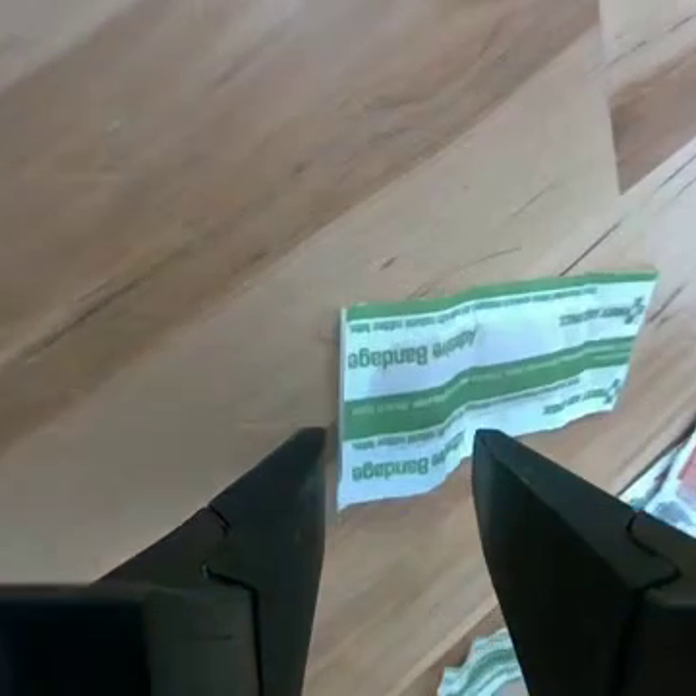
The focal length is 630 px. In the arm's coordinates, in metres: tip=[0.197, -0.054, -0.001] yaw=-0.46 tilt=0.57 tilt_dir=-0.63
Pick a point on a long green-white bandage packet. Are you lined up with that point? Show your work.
Long green-white bandage packet: pixel (495, 370)
Spot straight below the gripper: (383, 450)
Offset right in the picture ≈ 0.026 m
Offset up in the picture ≈ 0.009 m
Picture right, in the arm's axes = (cos(yaw), sin(yaw)) = (cos(-0.46), sin(-0.46)) = (0.896, -0.444)
Picture up, in the arm's axes = (-sin(yaw), cos(yaw)) = (0.444, 0.896)
Move = offset right · picture right + offset up · picture up = 0.026 · (0.896, -0.444) + 0.009 · (0.444, 0.896) = (0.027, -0.003) m
New position = tip + move = (0.197, -0.054) + (0.027, -0.003) = (0.224, -0.057) m
Length of the move = √(0.027² + (-0.003)²) = 0.027 m
Lined up (within 0.02 m)? 0.027 ≥ 0.02, so no
